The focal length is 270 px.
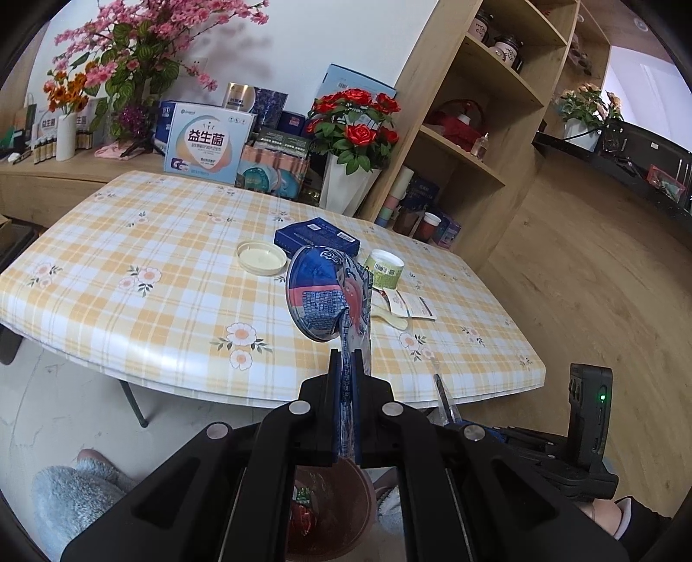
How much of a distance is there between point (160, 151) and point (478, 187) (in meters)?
1.284

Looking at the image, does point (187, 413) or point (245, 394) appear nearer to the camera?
point (245, 394)

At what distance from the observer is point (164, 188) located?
52.4cm

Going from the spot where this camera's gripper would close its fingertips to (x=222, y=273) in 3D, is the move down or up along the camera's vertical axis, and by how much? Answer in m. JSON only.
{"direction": "up", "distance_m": 0.056}

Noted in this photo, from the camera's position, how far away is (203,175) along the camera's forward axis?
2.337 feet

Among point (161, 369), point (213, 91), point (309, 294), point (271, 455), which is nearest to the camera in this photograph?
point (271, 455)

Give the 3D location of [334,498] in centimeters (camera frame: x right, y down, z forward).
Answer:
(-2.3, 50.0, 48.4)

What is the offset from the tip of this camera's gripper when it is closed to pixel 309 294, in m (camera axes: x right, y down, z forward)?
(-0.019, -0.031, 0.015)

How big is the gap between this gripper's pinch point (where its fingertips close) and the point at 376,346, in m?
0.273

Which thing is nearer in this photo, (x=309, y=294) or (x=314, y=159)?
(x=309, y=294)

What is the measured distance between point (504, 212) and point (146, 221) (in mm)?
1109

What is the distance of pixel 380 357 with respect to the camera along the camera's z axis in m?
0.378

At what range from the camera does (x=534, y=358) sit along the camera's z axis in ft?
1.880

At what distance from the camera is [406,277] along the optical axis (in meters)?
0.618

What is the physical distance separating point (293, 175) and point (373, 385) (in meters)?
0.724

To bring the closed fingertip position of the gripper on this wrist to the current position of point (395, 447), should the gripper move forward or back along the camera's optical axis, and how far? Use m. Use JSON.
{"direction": "back", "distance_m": 0.066}

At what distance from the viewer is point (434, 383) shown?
0.376 meters

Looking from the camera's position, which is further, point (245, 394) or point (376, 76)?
point (376, 76)

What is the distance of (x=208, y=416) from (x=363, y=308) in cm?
70.1

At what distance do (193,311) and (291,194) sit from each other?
0.527m

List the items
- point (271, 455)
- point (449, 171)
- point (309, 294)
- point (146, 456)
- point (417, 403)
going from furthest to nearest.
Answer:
point (449, 171) > point (146, 456) > point (417, 403) > point (309, 294) > point (271, 455)

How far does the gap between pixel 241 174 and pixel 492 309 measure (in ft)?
2.720

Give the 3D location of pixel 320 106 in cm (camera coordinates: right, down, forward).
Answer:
(-6.7, -50.8, 62.1)

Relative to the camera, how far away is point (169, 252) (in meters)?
0.367

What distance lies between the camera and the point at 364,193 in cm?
81.2

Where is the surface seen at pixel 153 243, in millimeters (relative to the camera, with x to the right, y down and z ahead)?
(-326, -76, 366)

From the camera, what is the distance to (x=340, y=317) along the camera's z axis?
13.9 cm
